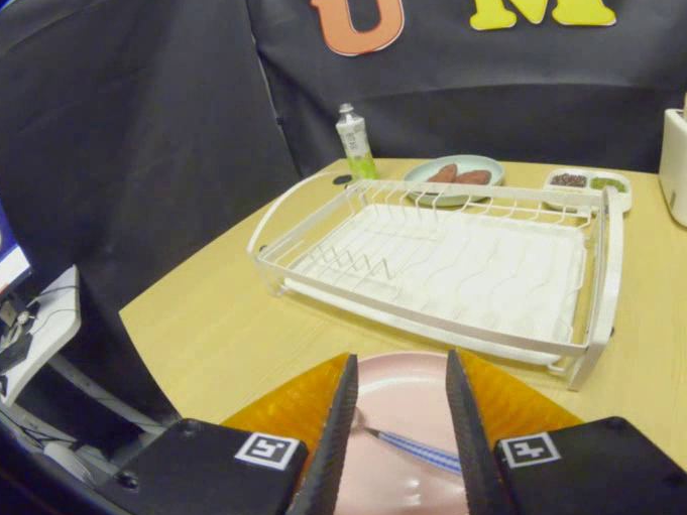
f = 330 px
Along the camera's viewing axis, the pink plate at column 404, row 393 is 251 millimeters out.
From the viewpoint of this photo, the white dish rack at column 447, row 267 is 380 millimeters away.
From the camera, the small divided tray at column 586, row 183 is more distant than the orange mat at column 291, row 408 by 330 millimeters.
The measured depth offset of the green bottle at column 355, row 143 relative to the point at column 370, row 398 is 357 millimeters.
